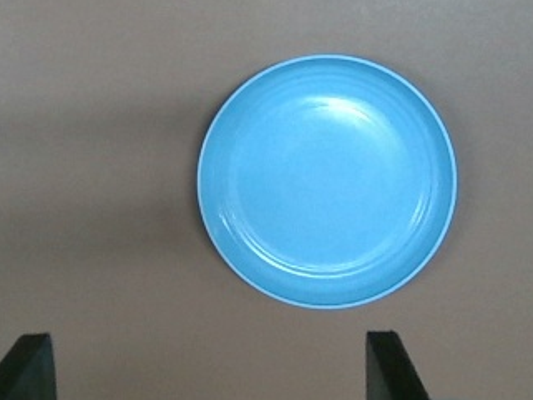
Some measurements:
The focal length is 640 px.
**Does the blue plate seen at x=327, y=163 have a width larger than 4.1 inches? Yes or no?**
yes

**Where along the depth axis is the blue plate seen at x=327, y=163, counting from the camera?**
Somewhere near 50.6 centimeters.

